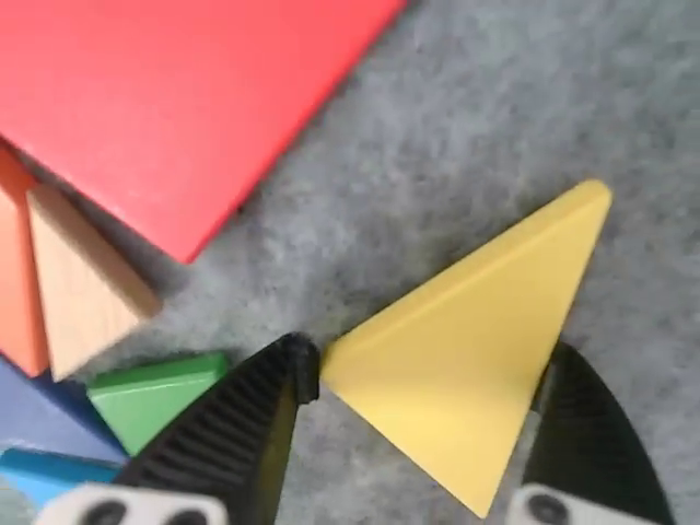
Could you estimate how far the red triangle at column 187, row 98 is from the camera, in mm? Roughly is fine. Looks like 83mm.
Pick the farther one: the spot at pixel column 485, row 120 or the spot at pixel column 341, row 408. My answer is the spot at pixel column 341, row 408.
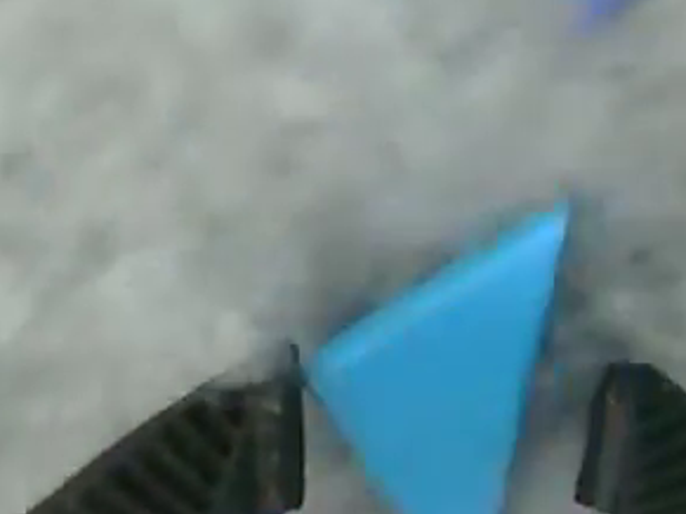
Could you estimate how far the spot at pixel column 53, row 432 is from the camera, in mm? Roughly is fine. Looks like 129mm.
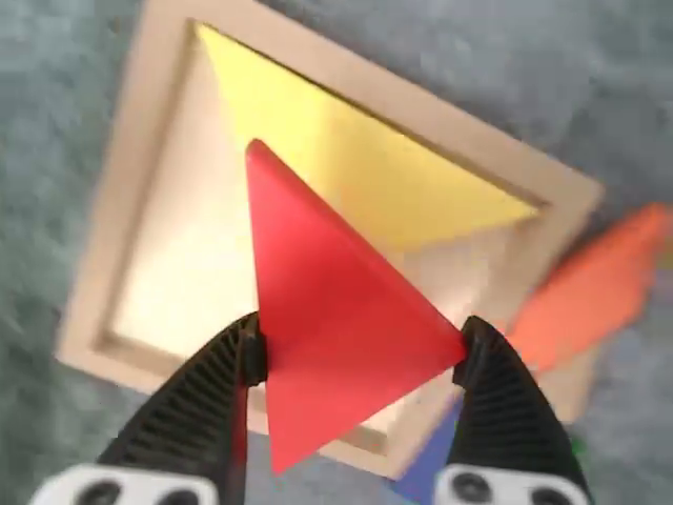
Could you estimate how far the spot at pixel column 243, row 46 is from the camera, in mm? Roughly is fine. Looks like 113mm.
